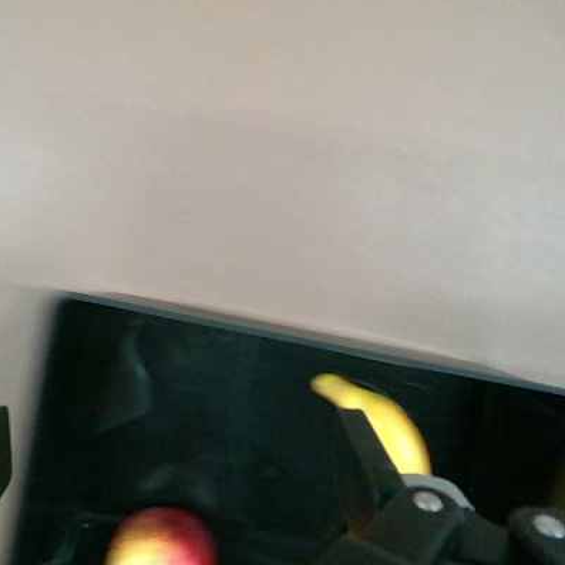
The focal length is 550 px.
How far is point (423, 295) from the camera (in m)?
0.408
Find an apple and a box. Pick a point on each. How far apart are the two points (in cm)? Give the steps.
Apple: at (161, 544), depth ≈ 36.0 cm
Box: at (175, 380), depth ≈ 41.7 cm
Difference across the image ≈ 9.3 cm
Depth difference = 41.7 - 36.0 = 5.7 cm
Total distance = √(difference across the image² + depth difference²) = √(9.3² + 5.7²) = 10.9 cm
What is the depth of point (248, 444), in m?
0.412
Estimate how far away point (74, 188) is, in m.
0.427
